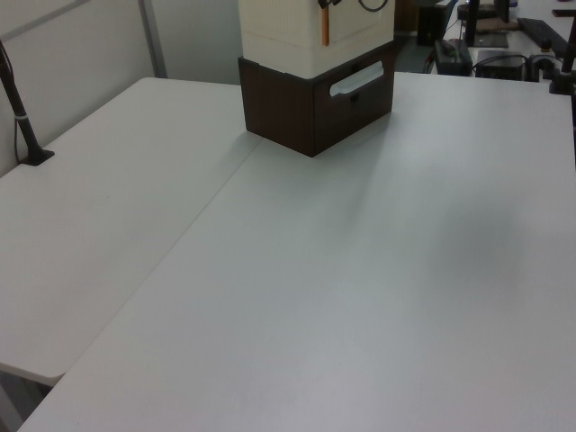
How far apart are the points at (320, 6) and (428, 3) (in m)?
0.299
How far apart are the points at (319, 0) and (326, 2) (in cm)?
2.5
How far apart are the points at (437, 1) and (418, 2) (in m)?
0.035
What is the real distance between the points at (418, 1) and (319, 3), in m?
0.280
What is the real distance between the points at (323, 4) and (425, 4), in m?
0.282
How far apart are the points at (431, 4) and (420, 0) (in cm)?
2.0
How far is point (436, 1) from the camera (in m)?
0.956
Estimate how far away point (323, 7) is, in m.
1.195
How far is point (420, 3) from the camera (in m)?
0.975
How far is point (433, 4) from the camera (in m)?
0.964
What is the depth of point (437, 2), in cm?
95.8
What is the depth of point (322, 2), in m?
1.185
